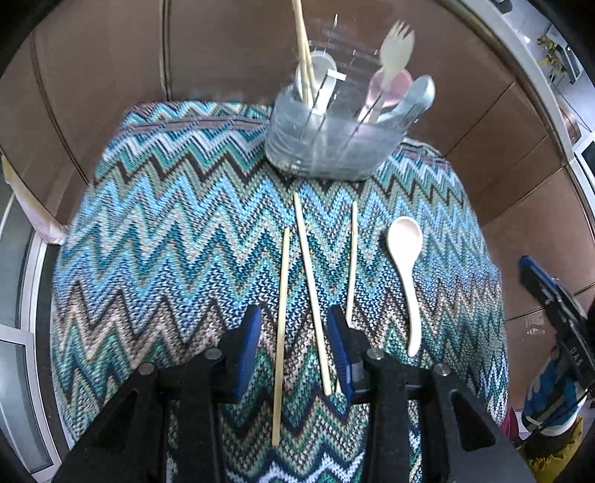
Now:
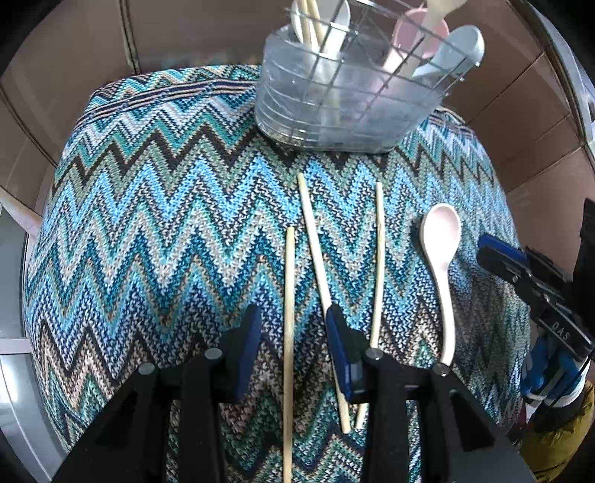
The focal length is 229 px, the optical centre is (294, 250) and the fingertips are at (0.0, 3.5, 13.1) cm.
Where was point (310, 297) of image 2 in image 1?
[299, 279]
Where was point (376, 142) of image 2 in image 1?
[354, 172]
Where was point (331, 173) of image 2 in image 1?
[319, 194]
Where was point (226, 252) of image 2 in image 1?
[240, 242]
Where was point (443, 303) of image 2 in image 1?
[408, 296]
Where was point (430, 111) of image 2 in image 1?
[396, 146]
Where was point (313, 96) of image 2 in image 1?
[307, 137]
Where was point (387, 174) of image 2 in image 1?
[362, 196]
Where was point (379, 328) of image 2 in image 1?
[352, 308]
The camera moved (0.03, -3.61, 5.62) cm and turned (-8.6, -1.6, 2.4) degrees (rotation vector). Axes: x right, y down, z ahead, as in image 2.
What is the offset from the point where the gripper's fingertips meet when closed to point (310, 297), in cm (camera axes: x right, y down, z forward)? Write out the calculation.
Same point in image 1: (299, 279)
Lens distortion: small
Corrected for the turn = (299, 279) rotated by (8.6, 1.6, -2.4) degrees = (306, 244)
Parallax in y = 244 − 297 = -53 px
Pixels from centre = 244 − 250 = -6 px
Depth = (focal length × move down − pixels from centre × move ahead) ÷ parallax = (229 × (-3.61) − (-6) × 5.62) ÷ (-53) = (-826.69 − (-33.72)) ÷ (-53) = -792.97 ÷ (-53) = 15.0 cm
Right of the camera = (x − centre x) × depth ÷ focal length = (310 − 294) × 15.0 ÷ 229 = 1.0 cm
Down from the camera = (y − centre y) × depth ÷ focal length = (297 − 250) × 15.0 ÷ 229 = 3.1 cm
Offset = (right, down, depth) − fingertips = (1.0, 3.1, 15.0) − (0.0, 3.5, 13.1) = (1.0, -0.4, 1.9) cm
Between the fingers? no
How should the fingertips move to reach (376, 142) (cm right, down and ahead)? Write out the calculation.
Same point in image 1: (354, 172)
Lens distortion: too large to triangulate
Depth ≈ 17.3 cm
Right of the camera ≈ 7.1 cm
Down from the camera ≈ -9.3 cm
Offset = (right, down, depth) − fingertips = (7.1, -9.3, 17.3) − (0.0, 3.5, 13.1) = (7.1, -12.8, 4.2) cm
Between the fingers? no
